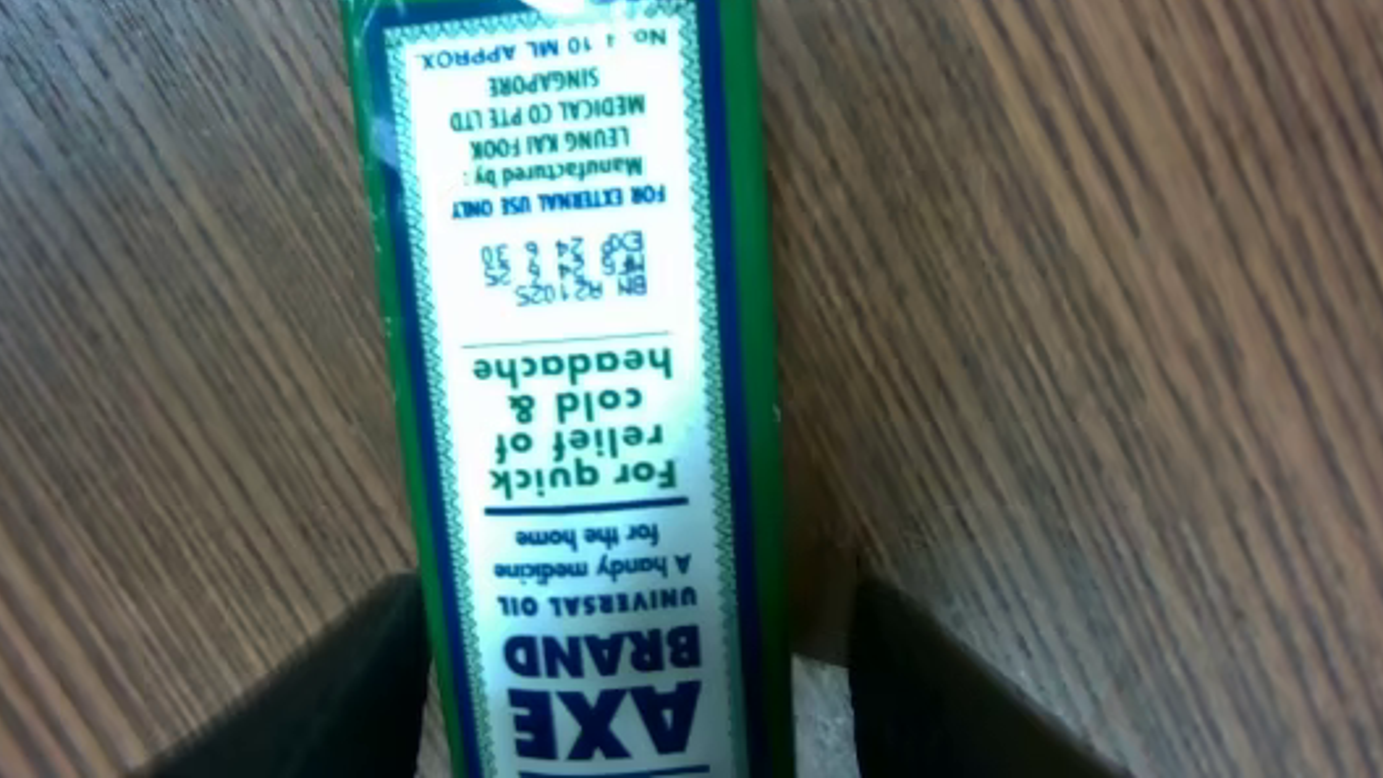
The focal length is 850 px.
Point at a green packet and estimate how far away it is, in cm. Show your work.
Pixel: (551, 58)
Edge pixels: (392, 374), (774, 346)
Apparent size = √((774 − 392)² + (374 − 346)²) = 383 px
Actual size ≈ 3.0 cm
Depth = focal length × actual size ÷ apparent size = 850 × 3.0 ÷ 383 = 6.7 cm
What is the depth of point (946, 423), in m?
0.093
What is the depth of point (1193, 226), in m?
0.088
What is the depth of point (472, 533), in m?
0.069
